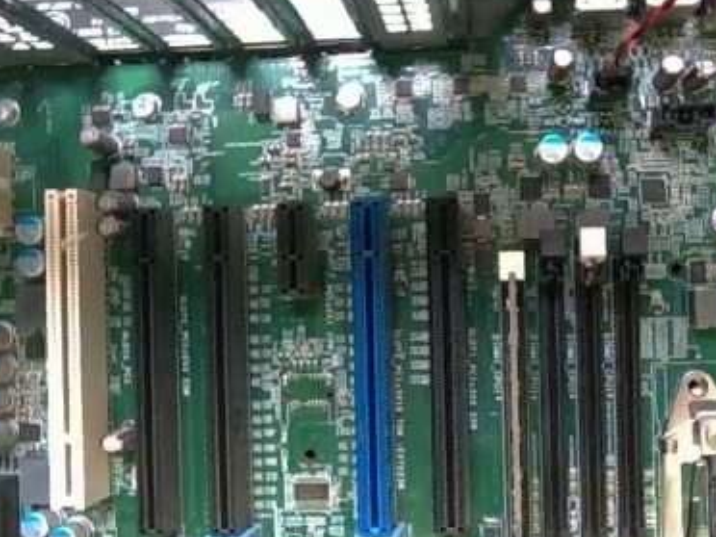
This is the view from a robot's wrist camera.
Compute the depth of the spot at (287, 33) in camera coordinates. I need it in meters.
0.21 m
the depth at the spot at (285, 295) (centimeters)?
21 cm
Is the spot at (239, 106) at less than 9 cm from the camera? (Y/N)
N
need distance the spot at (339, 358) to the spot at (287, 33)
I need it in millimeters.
89 mm
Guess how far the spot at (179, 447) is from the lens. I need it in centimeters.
22 cm
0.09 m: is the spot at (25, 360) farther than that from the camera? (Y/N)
Y
